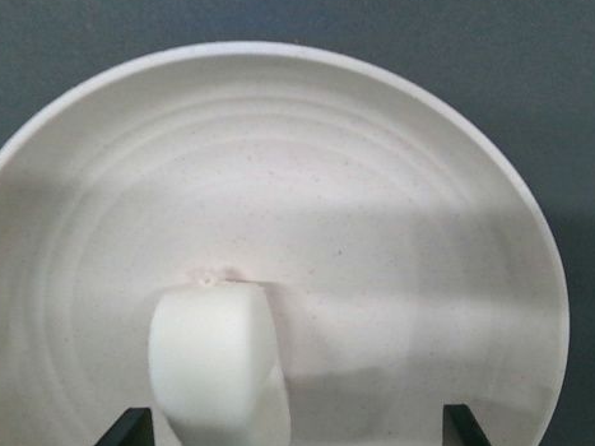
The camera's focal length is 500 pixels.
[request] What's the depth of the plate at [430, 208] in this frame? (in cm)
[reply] I'd estimate 16.4 centimetres.
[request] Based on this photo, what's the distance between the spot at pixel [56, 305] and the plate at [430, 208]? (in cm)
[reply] Approximately 13.1 centimetres.
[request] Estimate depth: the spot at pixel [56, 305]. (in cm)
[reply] It's 17.1 centimetres away.
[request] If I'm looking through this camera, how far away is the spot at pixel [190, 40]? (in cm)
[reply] It's 16.0 centimetres away.
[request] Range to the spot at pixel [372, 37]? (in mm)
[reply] The spot at pixel [372, 37] sits about 157 millimetres away.
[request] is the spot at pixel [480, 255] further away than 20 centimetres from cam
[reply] no
